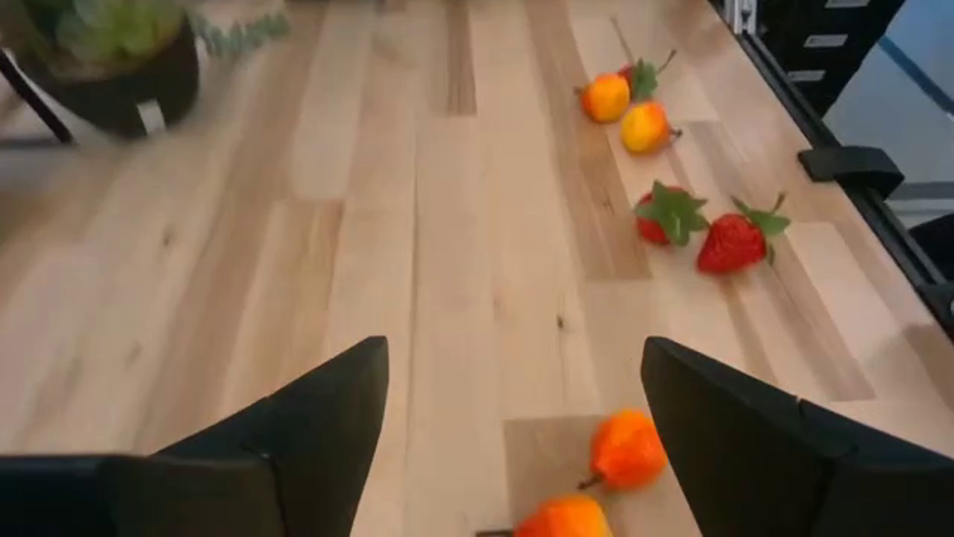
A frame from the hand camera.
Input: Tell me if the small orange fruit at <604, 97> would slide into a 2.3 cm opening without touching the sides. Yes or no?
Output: no
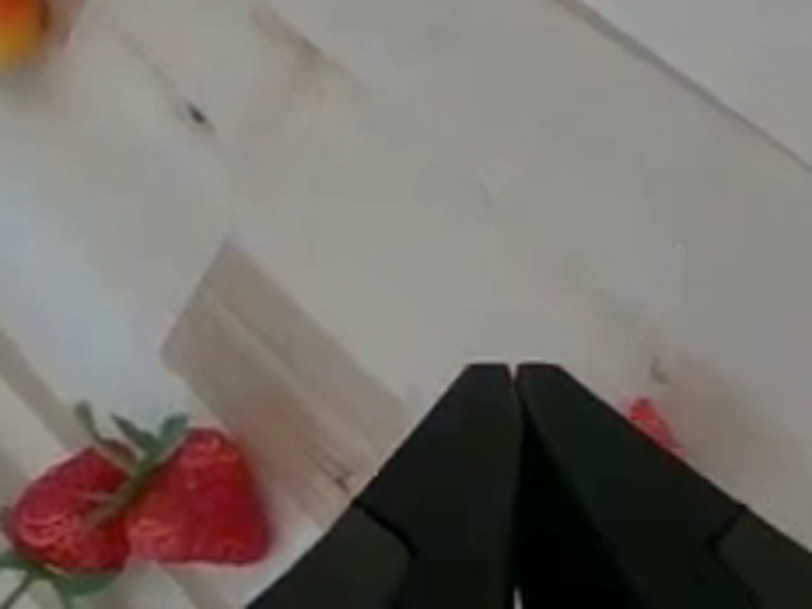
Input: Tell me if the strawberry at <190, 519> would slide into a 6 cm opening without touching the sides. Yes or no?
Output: yes
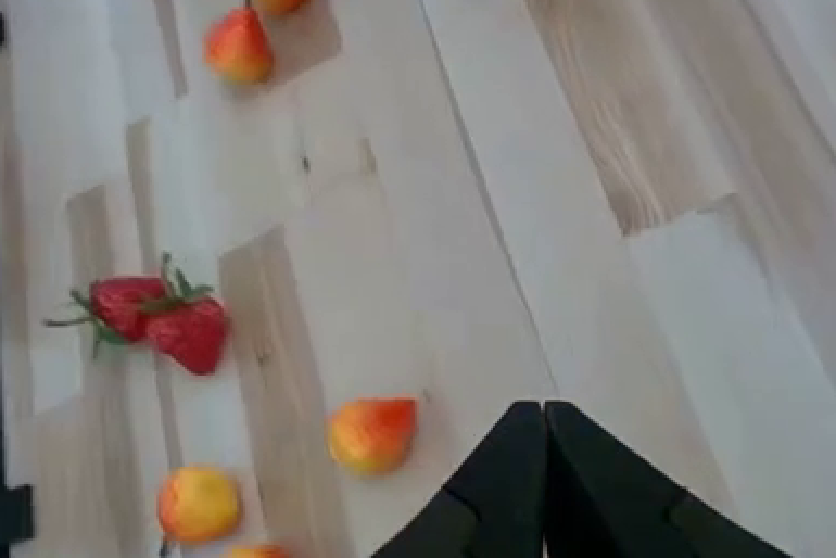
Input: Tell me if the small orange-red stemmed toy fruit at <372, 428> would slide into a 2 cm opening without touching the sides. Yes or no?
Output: no
